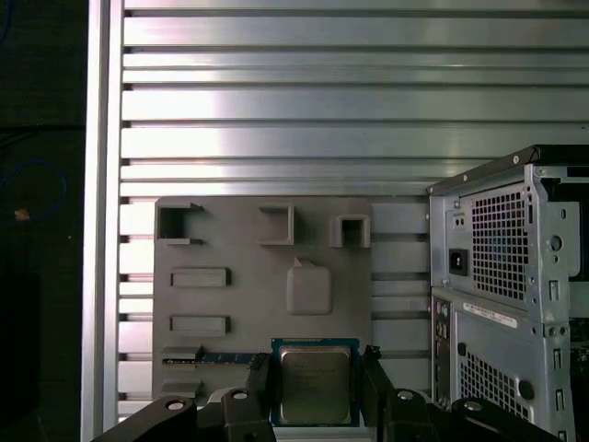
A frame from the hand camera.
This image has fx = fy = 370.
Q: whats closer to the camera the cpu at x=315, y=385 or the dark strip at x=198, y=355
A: The cpu
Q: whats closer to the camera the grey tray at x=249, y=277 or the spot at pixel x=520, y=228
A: The spot at pixel x=520, y=228
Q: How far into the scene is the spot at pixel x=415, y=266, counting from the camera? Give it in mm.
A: Approx. 375 millimetres
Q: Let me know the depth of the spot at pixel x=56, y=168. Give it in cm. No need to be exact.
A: Approx. 124 centimetres
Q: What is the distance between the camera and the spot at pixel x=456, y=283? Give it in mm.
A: Approx. 336 millimetres
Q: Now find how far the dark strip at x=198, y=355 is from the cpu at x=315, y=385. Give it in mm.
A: Approx. 228 millimetres
